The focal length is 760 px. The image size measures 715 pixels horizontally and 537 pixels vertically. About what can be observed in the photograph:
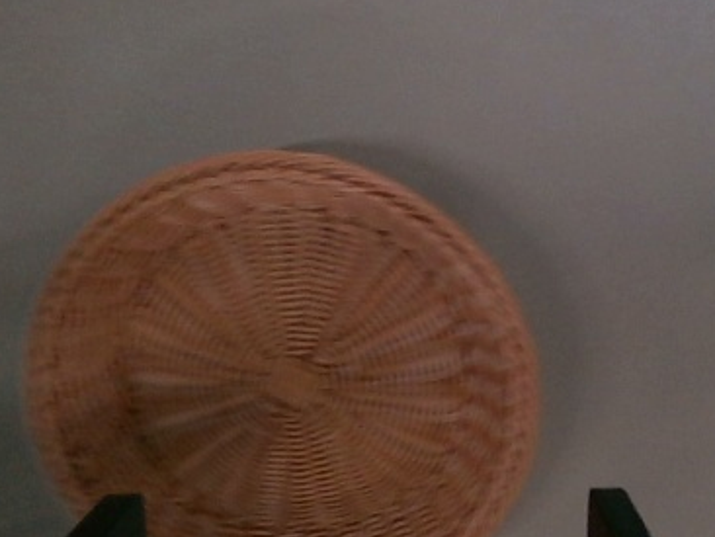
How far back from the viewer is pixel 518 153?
44.7 cm

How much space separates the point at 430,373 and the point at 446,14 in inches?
8.56

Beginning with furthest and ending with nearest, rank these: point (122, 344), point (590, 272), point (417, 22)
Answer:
point (122, 344) > point (590, 272) > point (417, 22)

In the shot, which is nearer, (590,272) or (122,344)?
(590,272)

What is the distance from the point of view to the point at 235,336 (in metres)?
0.487

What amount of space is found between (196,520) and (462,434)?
0.595 ft

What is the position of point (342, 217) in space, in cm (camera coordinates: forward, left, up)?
(45.1, 0.8, 3.0)

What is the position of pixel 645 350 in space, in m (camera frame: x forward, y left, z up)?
(0.471, -0.186, -0.053)

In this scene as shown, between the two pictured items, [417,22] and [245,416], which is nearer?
[417,22]

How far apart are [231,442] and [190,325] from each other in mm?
82

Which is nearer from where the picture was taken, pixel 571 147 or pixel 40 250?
pixel 571 147

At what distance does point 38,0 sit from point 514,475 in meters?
0.389

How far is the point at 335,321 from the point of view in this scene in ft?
1.560

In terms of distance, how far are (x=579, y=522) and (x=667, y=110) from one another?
0.283m

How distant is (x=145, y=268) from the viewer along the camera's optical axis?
47.2 centimetres

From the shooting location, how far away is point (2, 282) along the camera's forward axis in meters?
0.506

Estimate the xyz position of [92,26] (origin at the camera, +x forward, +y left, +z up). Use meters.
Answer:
(0.456, 0.150, 0.140)

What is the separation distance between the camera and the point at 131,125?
1.539 ft

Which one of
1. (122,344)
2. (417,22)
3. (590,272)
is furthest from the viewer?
(122,344)

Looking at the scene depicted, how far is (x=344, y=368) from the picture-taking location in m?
0.484

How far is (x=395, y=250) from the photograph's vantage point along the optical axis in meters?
0.455

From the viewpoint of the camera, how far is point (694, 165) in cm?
43.6

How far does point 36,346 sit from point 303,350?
149 millimetres
